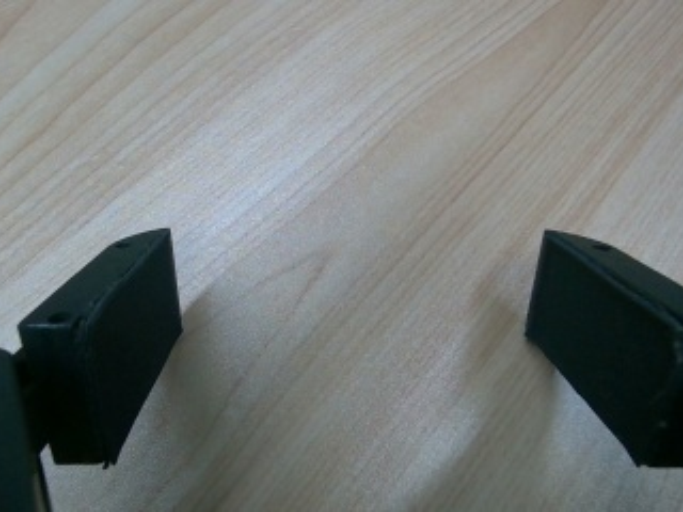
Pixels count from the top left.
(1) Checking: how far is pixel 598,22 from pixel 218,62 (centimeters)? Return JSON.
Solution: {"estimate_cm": 12.0}
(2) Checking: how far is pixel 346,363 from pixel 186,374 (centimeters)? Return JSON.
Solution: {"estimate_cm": 3.4}
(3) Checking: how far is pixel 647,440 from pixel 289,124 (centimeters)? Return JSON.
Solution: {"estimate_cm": 10.3}
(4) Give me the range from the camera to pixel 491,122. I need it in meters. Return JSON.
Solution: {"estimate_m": 0.130}
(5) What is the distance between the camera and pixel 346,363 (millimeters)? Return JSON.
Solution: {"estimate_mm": 99}
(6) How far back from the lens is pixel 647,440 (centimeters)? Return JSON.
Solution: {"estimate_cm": 6.9}
